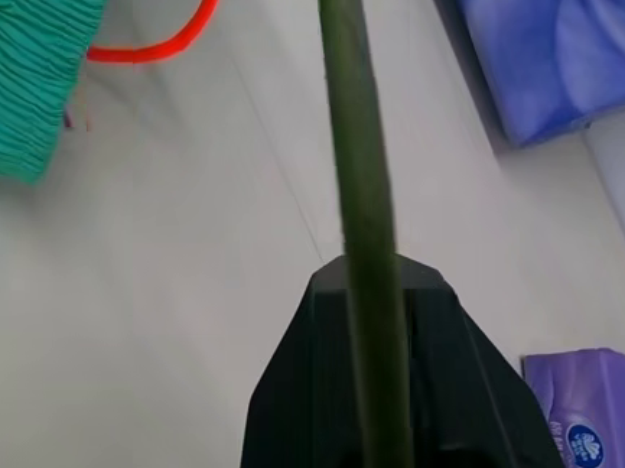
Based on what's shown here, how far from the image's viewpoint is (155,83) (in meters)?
0.243

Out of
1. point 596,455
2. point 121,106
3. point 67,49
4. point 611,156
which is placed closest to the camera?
point 67,49

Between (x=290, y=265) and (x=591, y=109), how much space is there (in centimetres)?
25.0

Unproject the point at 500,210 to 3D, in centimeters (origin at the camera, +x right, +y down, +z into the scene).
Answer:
(13.7, -1.8, 41.3)

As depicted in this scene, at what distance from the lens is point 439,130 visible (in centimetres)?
38.9

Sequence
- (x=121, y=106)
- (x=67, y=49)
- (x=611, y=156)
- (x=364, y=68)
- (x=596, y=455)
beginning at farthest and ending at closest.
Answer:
1. (x=611, y=156)
2. (x=596, y=455)
3. (x=121, y=106)
4. (x=67, y=49)
5. (x=364, y=68)

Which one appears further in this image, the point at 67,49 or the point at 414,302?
the point at 67,49

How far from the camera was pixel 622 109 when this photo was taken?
39.2 centimetres

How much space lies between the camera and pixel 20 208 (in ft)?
0.611

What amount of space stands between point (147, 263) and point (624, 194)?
0.470 metres

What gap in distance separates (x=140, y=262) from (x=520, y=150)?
0.342 m

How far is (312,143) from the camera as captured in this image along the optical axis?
11.86 inches

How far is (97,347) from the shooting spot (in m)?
0.197

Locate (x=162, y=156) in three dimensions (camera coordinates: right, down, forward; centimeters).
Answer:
(-6.1, -3.2, 23.5)

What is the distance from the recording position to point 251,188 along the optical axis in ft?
0.869

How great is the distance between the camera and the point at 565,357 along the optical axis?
359mm

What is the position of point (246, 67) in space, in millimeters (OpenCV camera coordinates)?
(-33, -84, 283)

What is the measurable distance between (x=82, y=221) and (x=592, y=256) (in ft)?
1.439

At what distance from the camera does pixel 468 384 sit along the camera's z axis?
0.215 ft

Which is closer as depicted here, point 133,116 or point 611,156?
point 133,116

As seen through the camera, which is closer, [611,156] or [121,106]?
[121,106]

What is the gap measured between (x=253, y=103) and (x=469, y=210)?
18.0 centimetres

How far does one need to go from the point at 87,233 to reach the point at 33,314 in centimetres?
3.4
